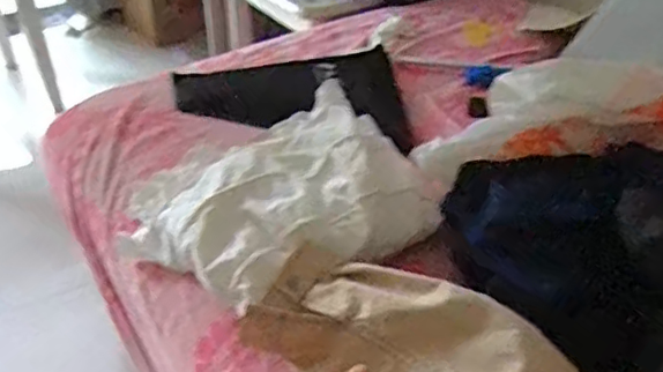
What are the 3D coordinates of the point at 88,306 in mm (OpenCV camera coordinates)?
(-422, 209, 1164)

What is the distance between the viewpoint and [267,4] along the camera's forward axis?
5.118 feet

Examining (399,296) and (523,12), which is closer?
(399,296)

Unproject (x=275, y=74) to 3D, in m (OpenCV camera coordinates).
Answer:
(-0.082, -0.164, 0.986)

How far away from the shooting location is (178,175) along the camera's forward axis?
29.80 inches

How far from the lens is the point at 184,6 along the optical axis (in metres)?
2.168

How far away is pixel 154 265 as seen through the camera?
2.327ft

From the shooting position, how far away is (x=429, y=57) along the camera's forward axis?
104.4cm

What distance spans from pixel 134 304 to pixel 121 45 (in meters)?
1.621

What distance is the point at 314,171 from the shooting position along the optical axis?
0.733m

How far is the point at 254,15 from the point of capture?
1581 millimetres

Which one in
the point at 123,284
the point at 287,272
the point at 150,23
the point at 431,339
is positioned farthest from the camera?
the point at 150,23

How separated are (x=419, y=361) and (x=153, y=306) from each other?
1.031ft

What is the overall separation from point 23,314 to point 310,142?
683 mm

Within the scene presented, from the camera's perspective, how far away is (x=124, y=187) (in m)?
0.820

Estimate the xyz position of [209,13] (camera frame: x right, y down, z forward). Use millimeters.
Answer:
(-282, -399, 1550)

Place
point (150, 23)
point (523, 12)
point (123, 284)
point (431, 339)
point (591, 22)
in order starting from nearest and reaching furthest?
point (431, 339), point (123, 284), point (591, 22), point (523, 12), point (150, 23)

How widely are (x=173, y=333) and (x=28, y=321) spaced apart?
22.19 inches

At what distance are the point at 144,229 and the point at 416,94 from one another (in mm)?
431

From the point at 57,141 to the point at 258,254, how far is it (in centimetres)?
47.3

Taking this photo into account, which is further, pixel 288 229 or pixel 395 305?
pixel 288 229

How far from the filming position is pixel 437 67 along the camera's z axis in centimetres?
102.2

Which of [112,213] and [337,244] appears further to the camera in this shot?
[112,213]
